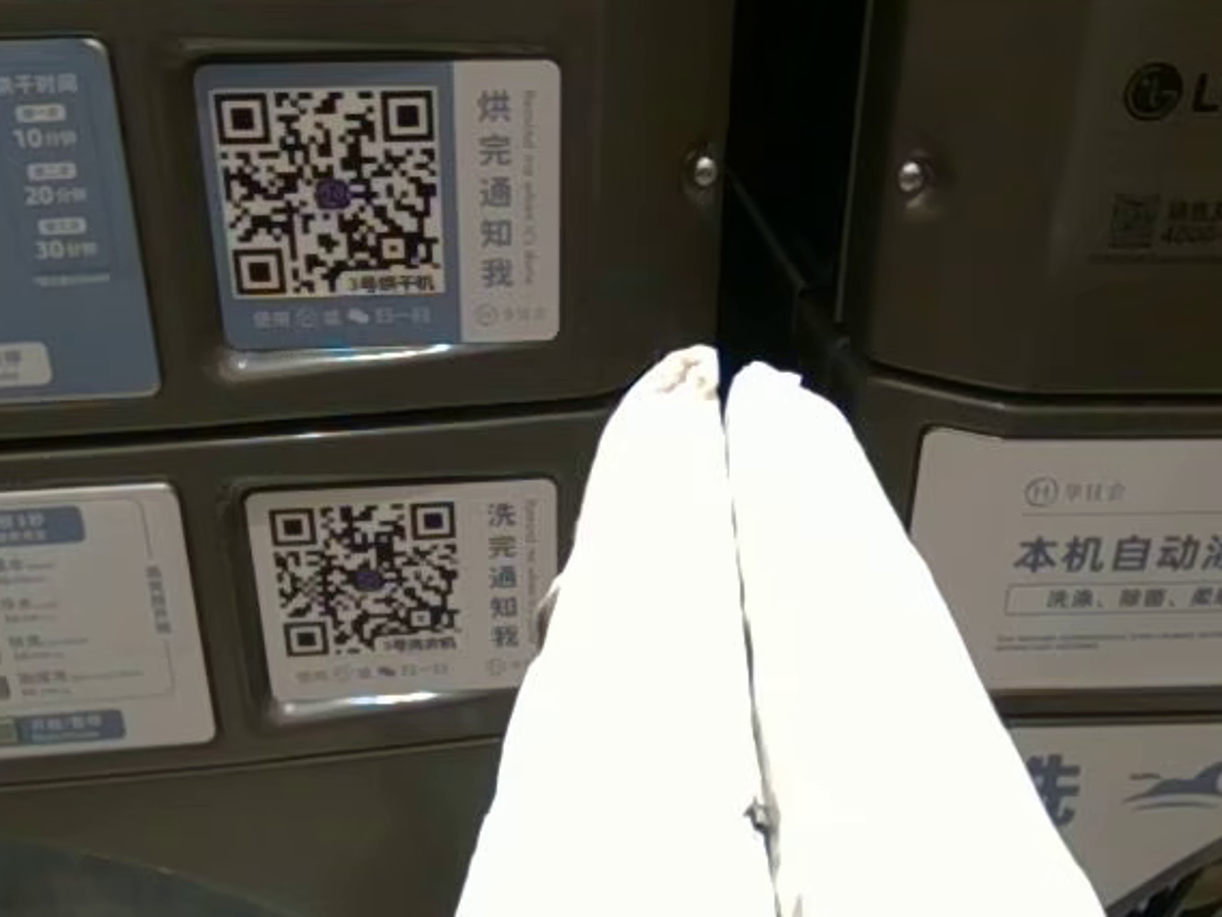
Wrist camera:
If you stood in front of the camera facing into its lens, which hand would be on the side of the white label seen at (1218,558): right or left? left
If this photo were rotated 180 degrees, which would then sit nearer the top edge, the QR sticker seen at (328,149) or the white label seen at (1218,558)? the white label
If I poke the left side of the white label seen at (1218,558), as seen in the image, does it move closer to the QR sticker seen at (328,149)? no
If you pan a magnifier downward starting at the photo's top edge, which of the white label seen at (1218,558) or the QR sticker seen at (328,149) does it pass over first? the QR sticker
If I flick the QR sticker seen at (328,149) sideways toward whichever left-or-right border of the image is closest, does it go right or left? left
